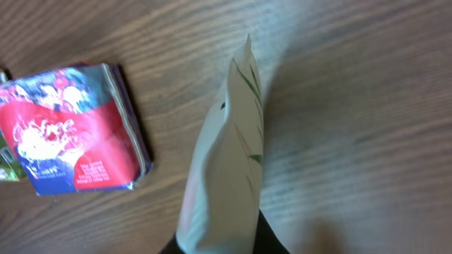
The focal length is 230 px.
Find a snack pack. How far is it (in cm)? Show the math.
Pixel: (69, 123)
Opposite edges: (55, 69), (88, 190)
Apparent span = √((88 − 55)² + (190 − 69)²) = 125 px
Actual span ≈ 11.5 cm
Depth = focal length × actual span ÷ apparent span = 230 × 11.5 ÷ 125 = 21.2 cm
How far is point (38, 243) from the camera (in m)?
0.38
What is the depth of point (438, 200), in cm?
20.2
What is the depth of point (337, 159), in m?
0.21
